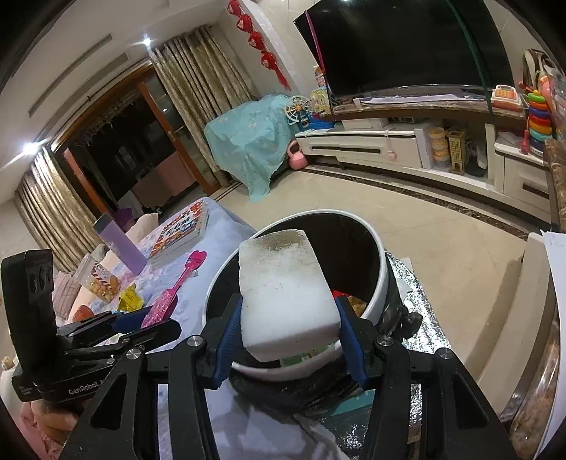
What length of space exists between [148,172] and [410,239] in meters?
3.811

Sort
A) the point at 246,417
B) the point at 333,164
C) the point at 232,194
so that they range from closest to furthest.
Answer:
the point at 246,417 → the point at 333,164 → the point at 232,194

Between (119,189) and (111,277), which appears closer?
(111,277)

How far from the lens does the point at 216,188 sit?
269.4 centimetres

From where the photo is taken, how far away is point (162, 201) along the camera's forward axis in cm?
335.1

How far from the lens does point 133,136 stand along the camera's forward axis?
8.149 feet

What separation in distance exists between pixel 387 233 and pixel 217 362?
941 mm

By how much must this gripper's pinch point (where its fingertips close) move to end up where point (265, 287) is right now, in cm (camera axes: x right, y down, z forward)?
(-1.3, -1.3, -1.5)

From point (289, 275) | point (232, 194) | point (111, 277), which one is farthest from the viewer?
point (232, 194)

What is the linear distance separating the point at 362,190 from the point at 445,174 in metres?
0.515

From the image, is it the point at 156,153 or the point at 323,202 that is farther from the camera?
the point at 156,153

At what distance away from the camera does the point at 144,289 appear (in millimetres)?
411

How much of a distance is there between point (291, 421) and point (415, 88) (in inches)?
50.26

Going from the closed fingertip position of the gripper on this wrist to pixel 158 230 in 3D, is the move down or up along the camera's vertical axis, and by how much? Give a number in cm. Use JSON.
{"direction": "up", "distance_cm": 8.0}

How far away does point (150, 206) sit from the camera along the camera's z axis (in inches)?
129.65

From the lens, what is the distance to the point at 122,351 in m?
0.097

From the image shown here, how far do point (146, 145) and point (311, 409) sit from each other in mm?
3814

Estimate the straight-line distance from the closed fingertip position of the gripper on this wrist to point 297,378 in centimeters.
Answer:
5.9

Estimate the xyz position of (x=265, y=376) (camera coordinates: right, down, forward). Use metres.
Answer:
(-0.016, 0.097, 0.137)

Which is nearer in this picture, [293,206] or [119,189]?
[293,206]

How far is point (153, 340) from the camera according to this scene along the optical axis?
0.402 feet

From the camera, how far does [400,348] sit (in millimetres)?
69

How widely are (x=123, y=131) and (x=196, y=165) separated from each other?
1.563m

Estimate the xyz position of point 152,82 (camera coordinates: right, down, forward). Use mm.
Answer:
(-1735, -2062, 1813)

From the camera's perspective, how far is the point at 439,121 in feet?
2.399

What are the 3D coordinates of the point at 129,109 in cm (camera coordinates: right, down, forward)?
(-243.7, -206.1, 220.0)

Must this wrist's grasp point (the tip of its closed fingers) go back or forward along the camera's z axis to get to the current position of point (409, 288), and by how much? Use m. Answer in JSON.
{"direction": "forward", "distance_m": 0.304}
